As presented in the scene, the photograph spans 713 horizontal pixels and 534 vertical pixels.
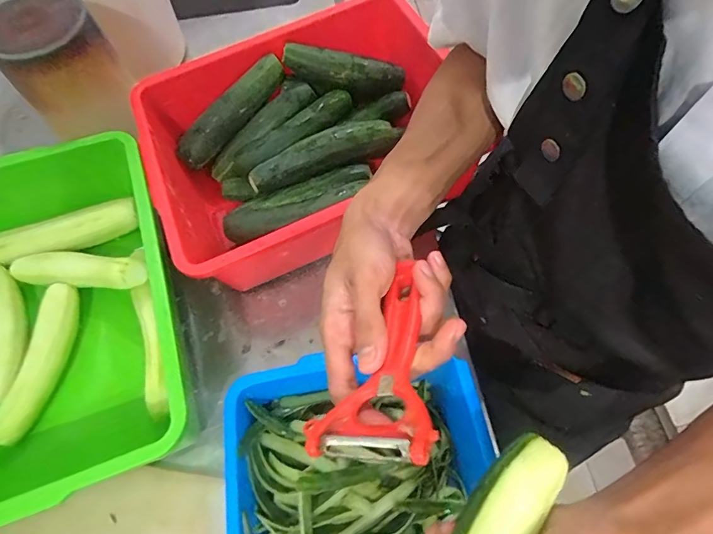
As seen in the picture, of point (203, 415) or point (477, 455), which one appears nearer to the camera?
point (477, 455)

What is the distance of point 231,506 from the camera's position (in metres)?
0.365

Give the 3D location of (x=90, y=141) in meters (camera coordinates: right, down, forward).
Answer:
(-0.319, -0.151, 0.503)

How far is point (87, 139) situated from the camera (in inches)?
19.77

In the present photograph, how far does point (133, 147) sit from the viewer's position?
50.6cm

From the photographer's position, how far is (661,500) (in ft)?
0.835

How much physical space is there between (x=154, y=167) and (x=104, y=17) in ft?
1.029

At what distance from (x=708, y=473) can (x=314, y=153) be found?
47.3 cm

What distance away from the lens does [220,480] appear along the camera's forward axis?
18.15 inches

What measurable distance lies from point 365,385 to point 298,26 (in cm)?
53.6

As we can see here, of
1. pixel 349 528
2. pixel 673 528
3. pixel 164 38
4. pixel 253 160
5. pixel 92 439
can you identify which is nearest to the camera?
pixel 673 528

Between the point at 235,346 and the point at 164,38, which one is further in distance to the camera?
the point at 164,38

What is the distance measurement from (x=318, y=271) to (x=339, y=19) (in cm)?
35.6

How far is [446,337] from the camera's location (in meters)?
0.252

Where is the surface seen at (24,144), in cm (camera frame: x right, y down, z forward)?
(-55.7, -20.6, 70.5)

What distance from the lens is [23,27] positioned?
1.498 feet

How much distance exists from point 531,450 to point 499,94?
0.252m

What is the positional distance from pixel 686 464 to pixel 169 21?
1.026 meters

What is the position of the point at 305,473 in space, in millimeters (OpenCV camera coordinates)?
(-47, 193, 391)

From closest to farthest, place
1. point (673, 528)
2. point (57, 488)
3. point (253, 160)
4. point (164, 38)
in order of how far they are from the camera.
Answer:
point (673, 528) → point (57, 488) → point (253, 160) → point (164, 38)

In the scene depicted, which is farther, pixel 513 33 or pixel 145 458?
pixel 145 458

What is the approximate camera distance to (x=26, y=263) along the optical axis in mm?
523

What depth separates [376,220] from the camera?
0.321 metres
